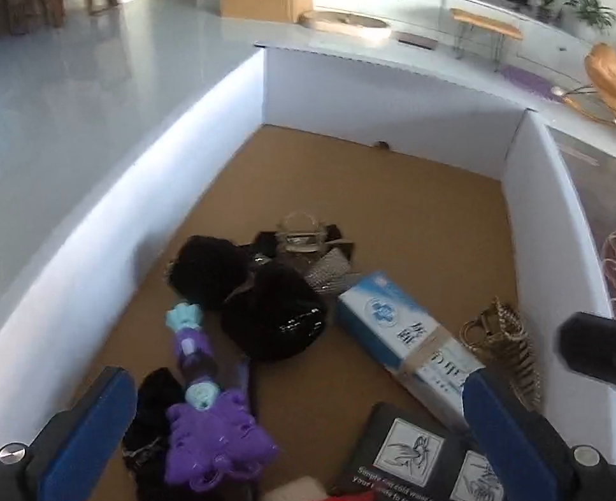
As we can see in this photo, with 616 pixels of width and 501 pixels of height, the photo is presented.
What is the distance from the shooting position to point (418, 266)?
1.029ft

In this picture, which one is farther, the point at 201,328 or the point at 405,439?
the point at 201,328

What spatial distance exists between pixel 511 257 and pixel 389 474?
0.231m

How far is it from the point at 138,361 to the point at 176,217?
0.128m

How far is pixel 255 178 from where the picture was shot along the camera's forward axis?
0.375 m

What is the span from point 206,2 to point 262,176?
11.208 feet

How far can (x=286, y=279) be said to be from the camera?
0.822 feet

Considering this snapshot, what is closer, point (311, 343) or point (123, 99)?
point (311, 343)

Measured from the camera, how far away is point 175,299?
0.922ft

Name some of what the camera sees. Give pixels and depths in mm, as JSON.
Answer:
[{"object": "blue-white carton", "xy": [402, 340], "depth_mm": 246}, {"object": "purple toy", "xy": [211, 429], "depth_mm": 191}, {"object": "pearl hair clip", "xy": [504, 346], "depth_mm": 232}, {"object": "white box", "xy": [153, 199], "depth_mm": 282}]

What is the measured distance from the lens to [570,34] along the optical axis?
2082 millimetres

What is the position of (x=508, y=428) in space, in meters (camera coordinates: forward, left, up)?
(0.081, -0.050, -0.043)

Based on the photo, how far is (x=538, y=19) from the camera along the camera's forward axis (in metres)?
2.153

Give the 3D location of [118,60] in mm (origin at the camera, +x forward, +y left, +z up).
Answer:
(2150, 1235, 1263)

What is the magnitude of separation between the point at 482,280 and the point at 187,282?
0.236 metres

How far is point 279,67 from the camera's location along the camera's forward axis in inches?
14.99

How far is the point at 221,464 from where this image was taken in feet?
0.574
